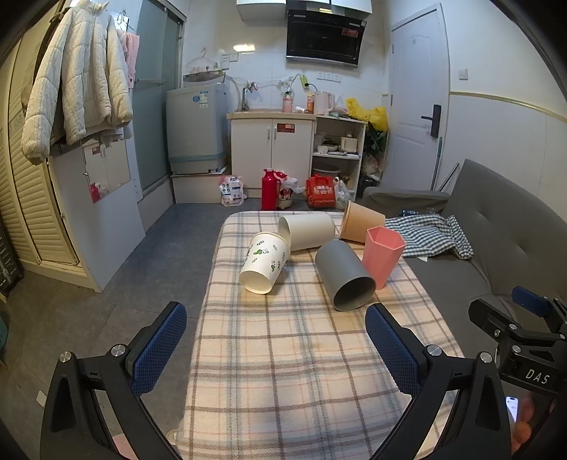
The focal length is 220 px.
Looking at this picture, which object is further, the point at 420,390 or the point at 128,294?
the point at 128,294

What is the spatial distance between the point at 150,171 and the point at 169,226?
0.493m

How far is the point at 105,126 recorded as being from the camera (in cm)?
66.6

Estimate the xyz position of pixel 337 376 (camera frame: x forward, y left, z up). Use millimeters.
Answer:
(222, -76, -163)

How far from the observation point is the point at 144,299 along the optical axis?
921mm

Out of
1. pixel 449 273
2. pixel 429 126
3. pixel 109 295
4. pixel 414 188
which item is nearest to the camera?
pixel 449 273

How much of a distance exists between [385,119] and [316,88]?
739 millimetres

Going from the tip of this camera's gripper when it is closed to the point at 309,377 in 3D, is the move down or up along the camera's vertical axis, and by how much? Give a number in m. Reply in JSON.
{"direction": "down", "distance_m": 0.126}

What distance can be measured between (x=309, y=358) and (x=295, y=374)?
0.099ft

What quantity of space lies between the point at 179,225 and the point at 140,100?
1044 millimetres

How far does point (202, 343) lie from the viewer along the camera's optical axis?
0.837ft

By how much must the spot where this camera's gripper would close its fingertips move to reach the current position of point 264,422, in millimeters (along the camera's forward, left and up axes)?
(42, 11, -156)

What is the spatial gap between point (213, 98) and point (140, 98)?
59.1 centimetres

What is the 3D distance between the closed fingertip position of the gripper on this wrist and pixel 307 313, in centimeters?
19.8

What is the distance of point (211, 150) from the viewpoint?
168.1 centimetres

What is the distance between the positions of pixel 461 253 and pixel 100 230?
1.837m

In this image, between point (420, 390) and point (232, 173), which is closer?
point (420, 390)

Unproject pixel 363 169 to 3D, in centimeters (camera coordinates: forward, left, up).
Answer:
(206.7, -92.4, 76.4)

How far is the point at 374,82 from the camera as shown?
1.651 meters

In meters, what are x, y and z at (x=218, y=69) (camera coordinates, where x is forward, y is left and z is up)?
(1.619, 0.568, 1.733)

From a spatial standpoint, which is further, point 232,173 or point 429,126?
point 232,173

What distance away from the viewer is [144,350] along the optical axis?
66 millimetres

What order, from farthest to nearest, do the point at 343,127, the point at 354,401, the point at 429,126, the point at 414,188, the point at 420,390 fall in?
the point at 343,127, the point at 414,188, the point at 429,126, the point at 354,401, the point at 420,390

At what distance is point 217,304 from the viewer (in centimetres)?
31.3

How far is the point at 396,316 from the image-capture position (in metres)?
0.295

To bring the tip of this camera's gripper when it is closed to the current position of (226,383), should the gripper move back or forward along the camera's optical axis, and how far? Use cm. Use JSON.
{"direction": "forward", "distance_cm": 8.0}

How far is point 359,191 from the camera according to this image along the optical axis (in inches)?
83.57
